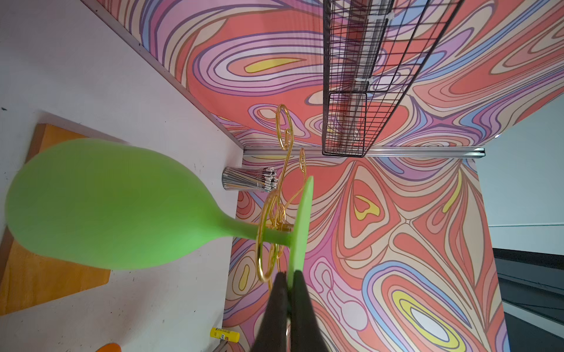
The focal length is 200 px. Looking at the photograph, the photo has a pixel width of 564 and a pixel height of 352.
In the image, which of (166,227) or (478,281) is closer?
(166,227)

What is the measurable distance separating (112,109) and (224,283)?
0.639 meters

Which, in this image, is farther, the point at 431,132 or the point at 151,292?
the point at 431,132

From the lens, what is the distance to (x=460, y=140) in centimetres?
71.8

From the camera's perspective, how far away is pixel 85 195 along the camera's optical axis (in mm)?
104

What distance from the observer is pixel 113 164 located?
11.1cm

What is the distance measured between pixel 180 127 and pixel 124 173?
450 millimetres

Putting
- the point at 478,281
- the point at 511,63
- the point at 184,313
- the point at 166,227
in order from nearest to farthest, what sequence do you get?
the point at 166,227 < the point at 511,63 < the point at 184,313 < the point at 478,281

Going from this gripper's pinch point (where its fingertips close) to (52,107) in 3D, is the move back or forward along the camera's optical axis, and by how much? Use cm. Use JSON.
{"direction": "forward", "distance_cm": 17.6}

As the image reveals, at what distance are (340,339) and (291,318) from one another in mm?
825

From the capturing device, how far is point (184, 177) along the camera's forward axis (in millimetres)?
121

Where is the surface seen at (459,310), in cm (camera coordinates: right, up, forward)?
(57.4, -42.0, 64.2)

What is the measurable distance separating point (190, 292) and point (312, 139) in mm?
643

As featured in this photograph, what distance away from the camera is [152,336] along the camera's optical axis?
437 mm

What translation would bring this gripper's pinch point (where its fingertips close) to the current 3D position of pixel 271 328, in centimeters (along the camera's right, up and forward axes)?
(-0.3, 0.5, -3.2)

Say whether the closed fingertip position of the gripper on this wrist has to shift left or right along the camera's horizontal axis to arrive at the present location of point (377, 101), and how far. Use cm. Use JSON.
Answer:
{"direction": "right", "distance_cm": 27.0}

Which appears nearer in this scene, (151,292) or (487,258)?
(151,292)

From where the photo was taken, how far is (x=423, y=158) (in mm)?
793

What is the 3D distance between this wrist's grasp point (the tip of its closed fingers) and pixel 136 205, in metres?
0.087

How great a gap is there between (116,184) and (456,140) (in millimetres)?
956

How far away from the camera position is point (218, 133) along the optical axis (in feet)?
2.235

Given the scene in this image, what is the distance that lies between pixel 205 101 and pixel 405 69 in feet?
1.771

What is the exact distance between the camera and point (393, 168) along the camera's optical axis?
2.639 feet

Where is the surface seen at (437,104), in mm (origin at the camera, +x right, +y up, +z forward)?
(436, 183, 559)

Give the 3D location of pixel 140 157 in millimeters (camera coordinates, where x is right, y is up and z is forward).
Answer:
(-86, 8, 118)

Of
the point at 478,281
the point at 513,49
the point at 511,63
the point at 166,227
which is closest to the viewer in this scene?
the point at 166,227

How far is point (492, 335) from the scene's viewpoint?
61.0 cm
